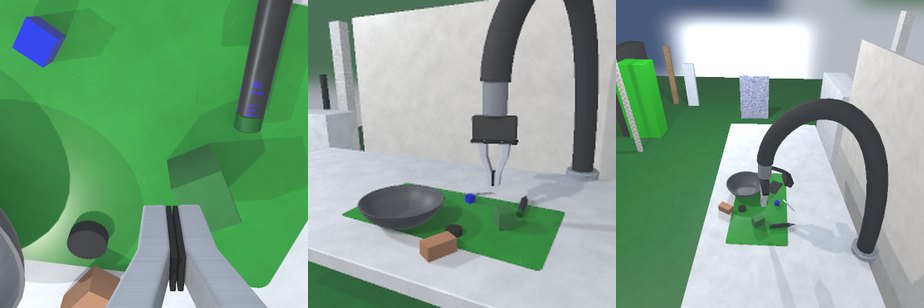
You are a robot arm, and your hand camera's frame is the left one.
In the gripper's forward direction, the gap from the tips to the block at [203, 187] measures 3.8 cm.
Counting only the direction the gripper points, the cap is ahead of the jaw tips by 6.4 cm.
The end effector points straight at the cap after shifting 5.6 cm to the left and 7.5 cm down.
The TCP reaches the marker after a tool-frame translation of 5.0 cm to the right, 5.9 cm up and 5.7 cm forward.
